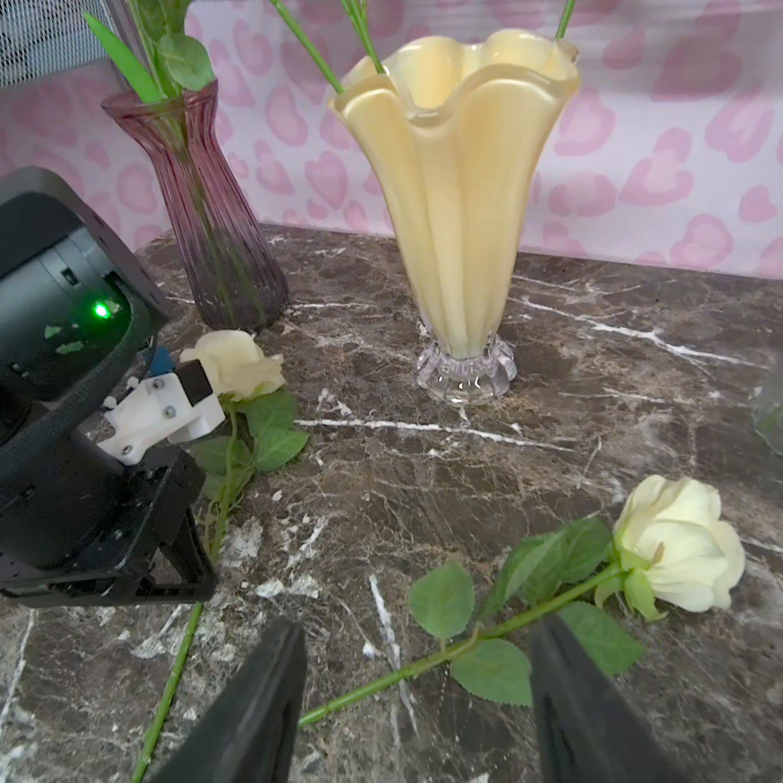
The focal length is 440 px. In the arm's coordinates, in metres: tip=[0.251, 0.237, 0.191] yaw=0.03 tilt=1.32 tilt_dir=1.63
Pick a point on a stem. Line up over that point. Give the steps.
Stem: at (425, 664)
Going straight down, the gripper lands: below the image
Gap right in the image: about -0.014 m
Gap up in the image: about 0.055 m
Image right, in the arm's axes = (cos(yaw), sin(yaw)) = (cos(0.03), sin(0.03)) = (1.000, 0.030)
Image up, in the arm's axes = (-sin(yaw), cos(yaw)) = (-0.030, 1.000)
Move = gap right * image right + gap up * image up = -0.014 * (1.000, 0.030) + 0.055 * (-0.030, 1.000) = (-0.016, 0.055) m
New position = tip + move = (0.251, 0.237) + (-0.016, 0.055) = (0.235, 0.292) m
Length of the move = sqrt((-0.016)^2 + 0.055^2) = 0.057 m
Lined up to begin with (within 0.02 m)? 0.057 >= 0.02, so no
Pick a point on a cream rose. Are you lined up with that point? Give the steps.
Cream rose: at (669, 528)
Going straight down, the gripper lands: below the image
Gap right in the image: about 0.128 m
Gap up in the image: about 0.100 m
Image right, in the arm's axes = (cos(yaw), sin(yaw)) = (cos(0.03), sin(0.03)) = (1.000, 0.030)
Image up, in the arm's axes = (-sin(yaw), cos(yaw)) = (-0.030, 1.000)
Move = gap right * image right + gap up * image up = 0.128 * (1.000, 0.030) + 0.100 * (-0.030, 1.000) = (0.125, 0.104) m
New position = tip + move = (0.251, 0.237) + (0.125, 0.104) = (0.376, 0.341) m
Length of the move = sqrt(0.125^2 + 0.104^2) = 0.163 m
Lined up (within 0.02 m)? 0.163 >= 0.02, so no
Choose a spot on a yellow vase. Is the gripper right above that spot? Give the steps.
Yellow vase: at (451, 121)
Going straight down, the gripper lands: below the image
Gap right in the image: about 0.027 m
Gap up in the image: about 0.231 m
Image right, in the arm's axes = (cos(yaw), sin(yaw)) = (cos(0.03), sin(0.03)) = (1.000, 0.030)
Image up, in the arm's axes = (-sin(yaw), cos(yaw)) = (-0.030, 1.000)
Move = gap right * image right + gap up * image up = 0.027 * (1.000, 0.030) + 0.231 * (-0.030, 1.000) = (0.020, 0.232) m
New position = tip + move = (0.251, 0.237) + (0.020, 0.232) = (0.271, 0.469) m
Length of the move = sqrt(0.020^2 + 0.232^2) = 0.233 m
Lined up (within 0.02 m)? 0.233 >= 0.02, so no
